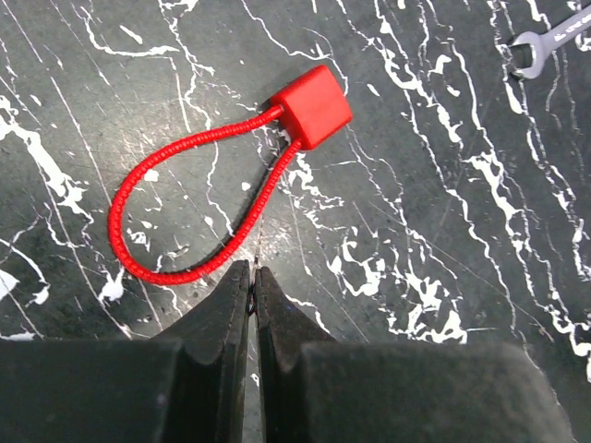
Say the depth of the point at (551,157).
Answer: Measured from the camera, the point at (551,157) is 0.340 meters away.
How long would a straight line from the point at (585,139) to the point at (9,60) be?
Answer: The point at (585,139) and the point at (9,60) are 0.420 meters apart.
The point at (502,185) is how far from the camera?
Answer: The distance between the camera and the point at (502,185) comes out to 0.312 meters.
